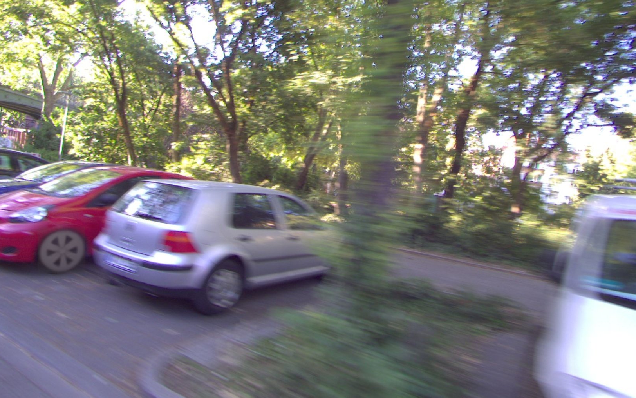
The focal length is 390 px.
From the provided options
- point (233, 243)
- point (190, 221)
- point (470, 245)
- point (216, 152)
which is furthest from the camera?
point (216, 152)

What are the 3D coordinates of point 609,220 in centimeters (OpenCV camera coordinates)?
(211, 15, 269)

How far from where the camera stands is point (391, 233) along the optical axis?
7.84ft

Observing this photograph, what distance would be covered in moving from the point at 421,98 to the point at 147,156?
80.7 feet

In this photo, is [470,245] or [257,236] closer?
[257,236]

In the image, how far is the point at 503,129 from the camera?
500 inches

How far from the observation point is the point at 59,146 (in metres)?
26.6

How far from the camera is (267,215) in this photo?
4.97 metres

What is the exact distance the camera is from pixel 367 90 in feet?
9.01

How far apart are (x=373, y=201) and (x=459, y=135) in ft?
40.6

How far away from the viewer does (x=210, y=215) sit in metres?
4.25

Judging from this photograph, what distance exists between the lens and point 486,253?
967 cm

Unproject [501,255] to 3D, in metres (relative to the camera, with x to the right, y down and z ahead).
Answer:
(4.61, 1.36, 9.52)

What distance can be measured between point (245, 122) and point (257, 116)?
147 inches

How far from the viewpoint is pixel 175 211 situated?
4.21 metres

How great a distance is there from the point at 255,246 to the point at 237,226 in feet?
1.11

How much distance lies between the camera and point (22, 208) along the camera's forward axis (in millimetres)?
5194

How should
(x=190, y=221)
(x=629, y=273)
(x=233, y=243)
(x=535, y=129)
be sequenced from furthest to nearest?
(x=535, y=129)
(x=233, y=243)
(x=190, y=221)
(x=629, y=273)

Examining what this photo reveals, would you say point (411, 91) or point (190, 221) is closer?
point (411, 91)

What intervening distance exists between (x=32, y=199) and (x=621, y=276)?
6.77 metres

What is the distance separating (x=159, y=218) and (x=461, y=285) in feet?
17.5

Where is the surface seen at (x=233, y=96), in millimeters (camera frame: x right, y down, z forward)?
(-3293, -3868, 15299)
